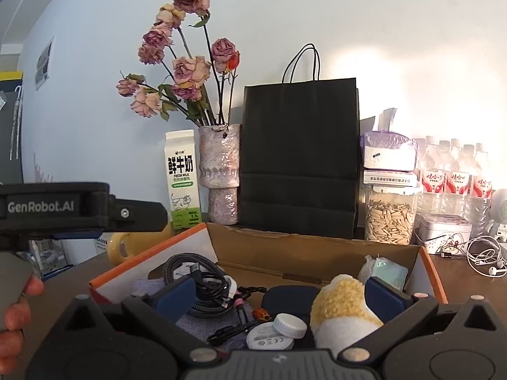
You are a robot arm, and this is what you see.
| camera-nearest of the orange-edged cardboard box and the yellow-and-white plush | The yellow-and-white plush |
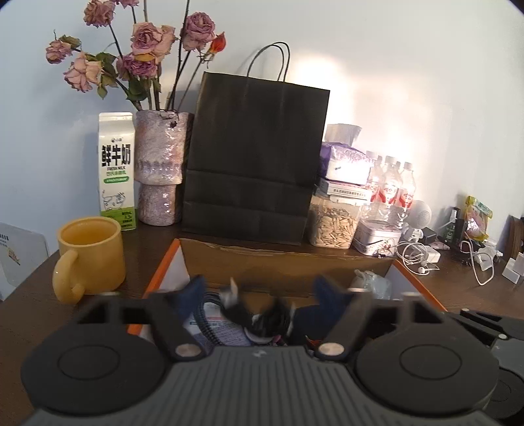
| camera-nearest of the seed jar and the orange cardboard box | The orange cardboard box |
